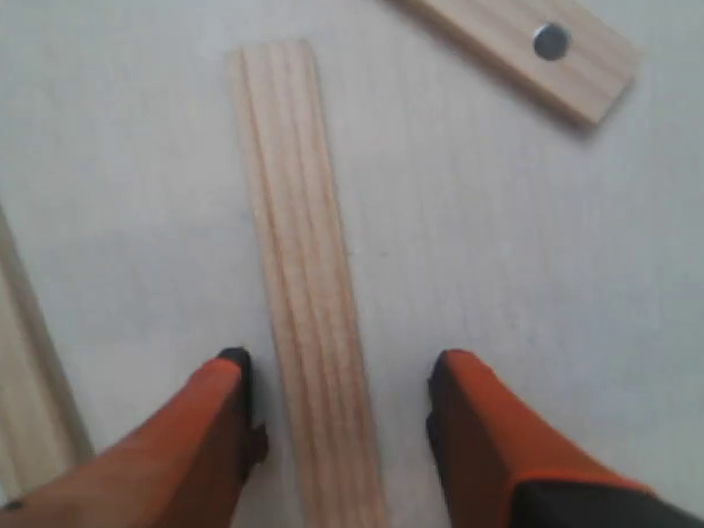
In this image, the depth of point 372,308 is roughly 5.1 inches.
The distance between the camera and point 681,214 comes out to 5.0 inches.
Ranking point 433,514 and point 188,393 by depth, the farther comes out as point 433,514.
From the lens, point 53,344 is about 5.1 inches away.
